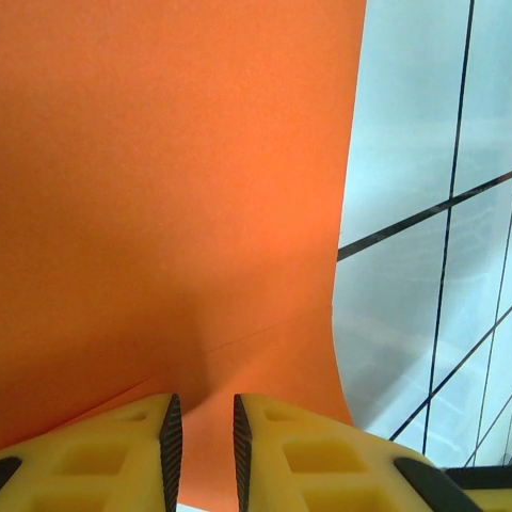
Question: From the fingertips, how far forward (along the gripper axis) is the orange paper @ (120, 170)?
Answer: ~0.5 cm

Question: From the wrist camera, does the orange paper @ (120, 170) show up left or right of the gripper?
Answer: Left

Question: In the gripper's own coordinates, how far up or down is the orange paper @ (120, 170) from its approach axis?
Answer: Up by 5.3 cm

